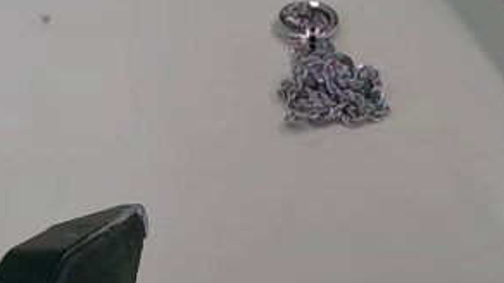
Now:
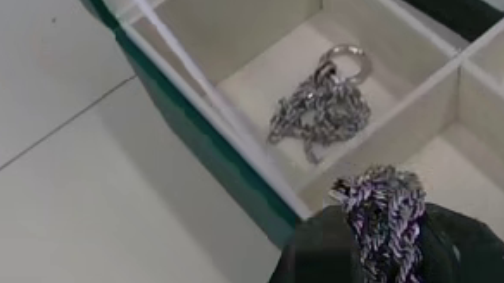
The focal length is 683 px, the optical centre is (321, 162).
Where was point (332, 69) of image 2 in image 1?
out of view
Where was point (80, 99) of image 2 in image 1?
out of view
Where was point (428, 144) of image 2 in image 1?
out of view
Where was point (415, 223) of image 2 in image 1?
on the gripper
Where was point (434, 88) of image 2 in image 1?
out of view
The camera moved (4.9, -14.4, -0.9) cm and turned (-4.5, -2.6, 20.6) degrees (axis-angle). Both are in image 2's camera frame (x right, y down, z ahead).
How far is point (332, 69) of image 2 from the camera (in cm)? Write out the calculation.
Match in image 1: out of view, so can't triangulate
Depth ≈ 27.5 cm
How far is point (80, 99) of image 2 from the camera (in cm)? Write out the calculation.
Match in image 1: out of view, so can't triangulate
Depth ≈ 30.0 cm
